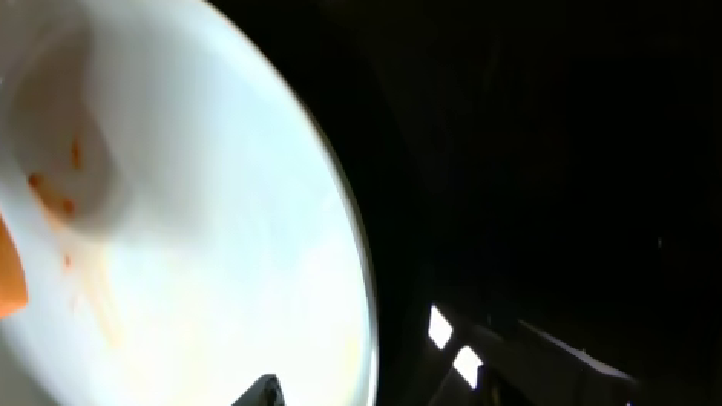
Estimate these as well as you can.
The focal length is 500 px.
Prompt: What's the depth to pixel (78, 32)?
Response: Estimated at 15 centimeters.

Prompt: From the camera's point of view, how much farther is pixel (109, 40) than pixel (448, 51)?
Response: 4 centimeters.

Prompt: Is the camera closer to pixel (636, 360) than to pixel (135, 17)?
Response: yes

Prompt: How much distance separates the camera from pixel (232, 141)?
Response: Pixel (232, 141) sits about 14 centimeters away.

Prompt: is pixel (265, 236) closer than 6 centimeters to the camera
Response: no

